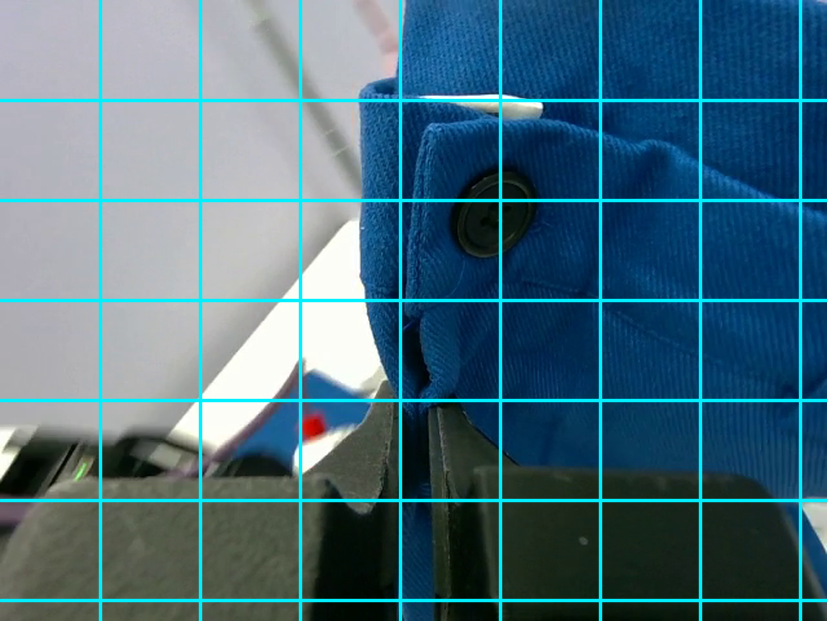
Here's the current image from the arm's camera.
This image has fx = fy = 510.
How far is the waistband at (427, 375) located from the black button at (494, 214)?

4.1 centimetres

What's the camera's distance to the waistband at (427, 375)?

12.4 centimetres

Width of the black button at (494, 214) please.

2.1 centimetres

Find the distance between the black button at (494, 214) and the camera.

11.6 centimetres

